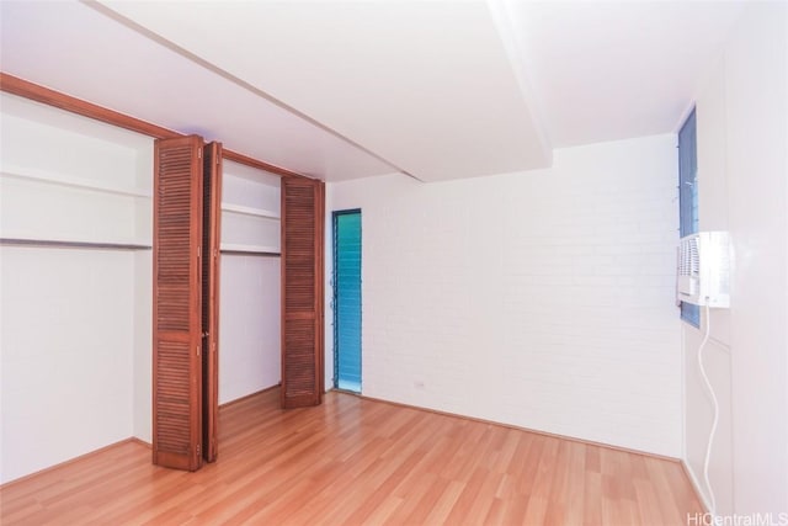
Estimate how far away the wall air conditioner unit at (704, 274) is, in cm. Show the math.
Endpoints: (704, 231), (704, 307)
Actual span ~ 35.7 cm
Apparent span = 307 - 231 = 76 px
Focal length ~ 370 px
Depth = focal length * actual span / apparent span = 370 * 35.7 / 76 = 173.8 cm
